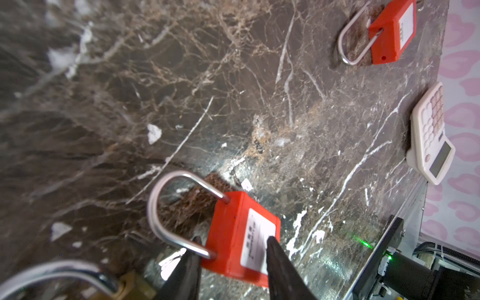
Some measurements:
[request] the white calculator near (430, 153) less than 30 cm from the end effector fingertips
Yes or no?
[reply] no
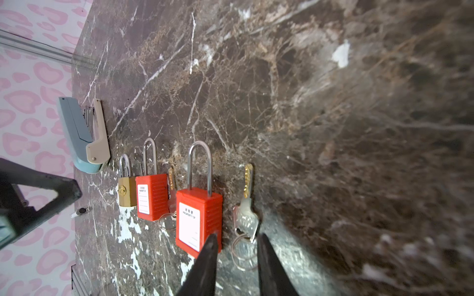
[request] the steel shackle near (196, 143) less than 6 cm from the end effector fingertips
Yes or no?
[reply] no
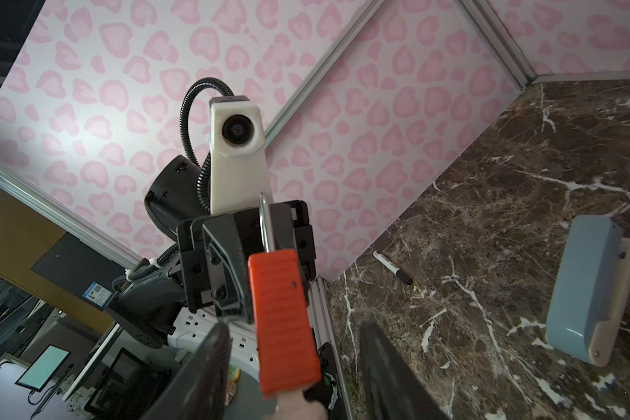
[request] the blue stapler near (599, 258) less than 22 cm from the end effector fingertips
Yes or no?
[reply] no
